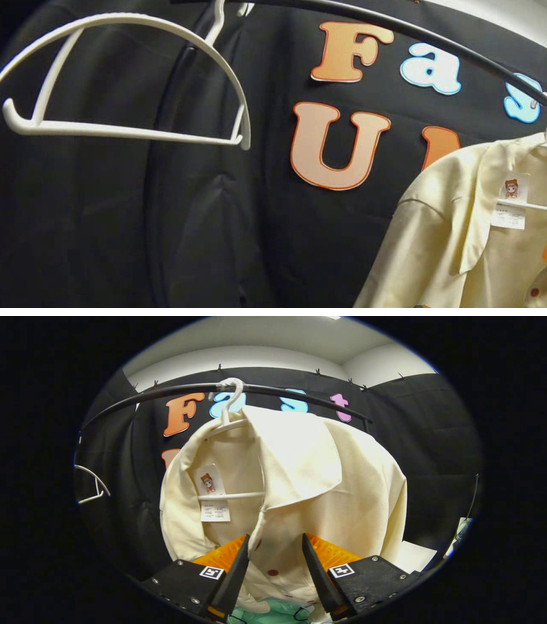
pixel <378, 64>/the cream shirt at <476, 264> closer to camera:
The cream shirt at <476, 264>.
farthest of pixel <211, 255> and the black rail at <402, 28>:
Pixel <211, 255>.
Distance (the black rail at <402, 28>, the cream shirt at <476, 264>):
36.5 centimetres.
